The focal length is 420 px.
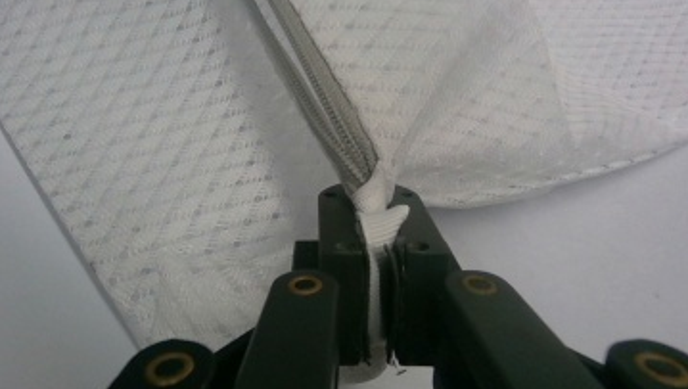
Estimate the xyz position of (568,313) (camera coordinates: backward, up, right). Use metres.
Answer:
(-0.136, -0.038, 0.072)

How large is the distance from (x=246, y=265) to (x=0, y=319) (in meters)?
0.073

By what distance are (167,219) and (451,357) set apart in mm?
97

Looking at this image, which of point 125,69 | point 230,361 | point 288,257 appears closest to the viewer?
point 230,361

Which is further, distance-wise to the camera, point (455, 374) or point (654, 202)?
point (654, 202)

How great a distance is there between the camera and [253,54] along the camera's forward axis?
0.146m

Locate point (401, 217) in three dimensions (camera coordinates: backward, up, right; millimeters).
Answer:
(-87, -5, 12)

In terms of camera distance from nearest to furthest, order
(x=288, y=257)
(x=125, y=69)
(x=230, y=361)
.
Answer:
(x=230, y=361), (x=288, y=257), (x=125, y=69)

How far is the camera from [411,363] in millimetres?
77

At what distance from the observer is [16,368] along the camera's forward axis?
0.109 metres

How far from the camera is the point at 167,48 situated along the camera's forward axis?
6.04 inches

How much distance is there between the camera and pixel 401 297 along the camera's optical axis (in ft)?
0.247

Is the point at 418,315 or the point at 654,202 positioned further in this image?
the point at 654,202

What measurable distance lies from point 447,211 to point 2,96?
155 millimetres

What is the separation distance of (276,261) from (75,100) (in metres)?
0.097

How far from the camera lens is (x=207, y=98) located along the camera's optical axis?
139 millimetres

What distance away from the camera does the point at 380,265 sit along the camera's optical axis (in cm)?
8.0

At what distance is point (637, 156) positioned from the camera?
0.539 ft

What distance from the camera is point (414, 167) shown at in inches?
4.90

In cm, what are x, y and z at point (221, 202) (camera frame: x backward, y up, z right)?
(-11.7, -0.2, -3.5)

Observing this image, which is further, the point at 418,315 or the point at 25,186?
the point at 25,186

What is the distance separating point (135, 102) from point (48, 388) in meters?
0.092

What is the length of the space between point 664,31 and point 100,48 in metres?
0.242
